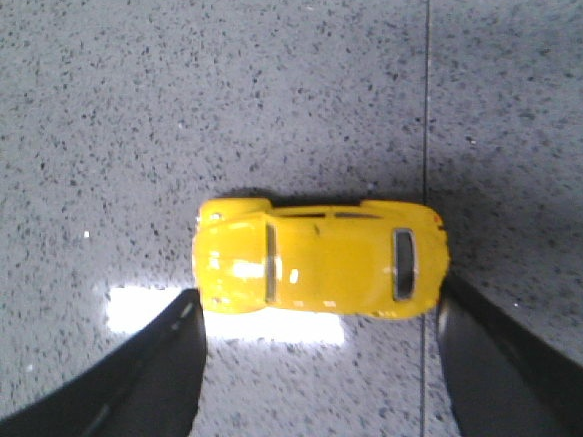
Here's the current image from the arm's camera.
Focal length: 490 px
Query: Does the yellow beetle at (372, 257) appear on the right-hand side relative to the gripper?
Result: yes
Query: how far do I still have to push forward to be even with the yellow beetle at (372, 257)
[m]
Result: 0.061
